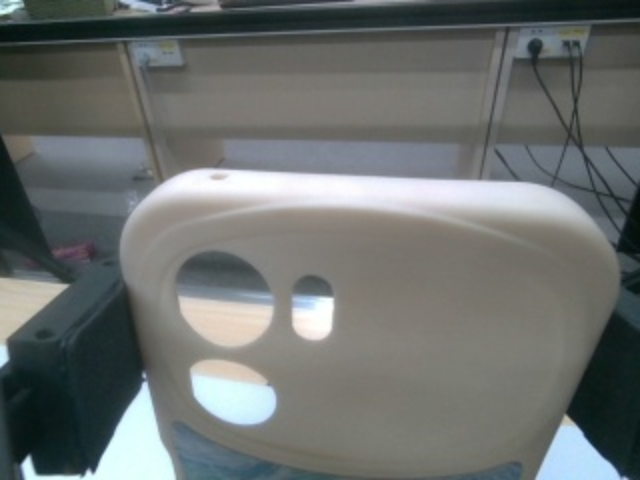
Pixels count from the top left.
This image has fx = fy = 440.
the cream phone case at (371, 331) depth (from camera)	7 centimetres
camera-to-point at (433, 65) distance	134 centimetres
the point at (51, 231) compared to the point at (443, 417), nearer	The point at (443, 417)
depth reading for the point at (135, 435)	28 centimetres
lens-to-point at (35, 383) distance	6 centimetres
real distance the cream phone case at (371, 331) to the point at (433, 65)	142 centimetres
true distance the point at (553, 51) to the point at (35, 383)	143 centimetres
